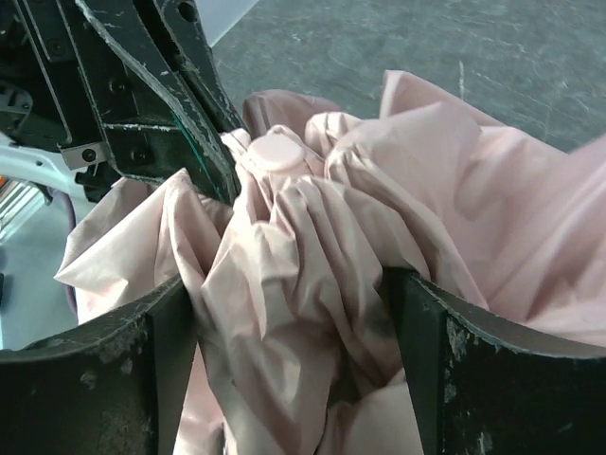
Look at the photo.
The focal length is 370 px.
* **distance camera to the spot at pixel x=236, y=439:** 11.2 centimetres
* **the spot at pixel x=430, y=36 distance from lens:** 42.8 centimetres
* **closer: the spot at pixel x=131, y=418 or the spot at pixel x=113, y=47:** the spot at pixel x=131, y=418
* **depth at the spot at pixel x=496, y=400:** 6.9 centimetres
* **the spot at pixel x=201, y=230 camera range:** 13.4 centimetres
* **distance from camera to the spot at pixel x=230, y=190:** 12.8 centimetres
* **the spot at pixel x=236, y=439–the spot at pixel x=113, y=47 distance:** 13.9 centimetres
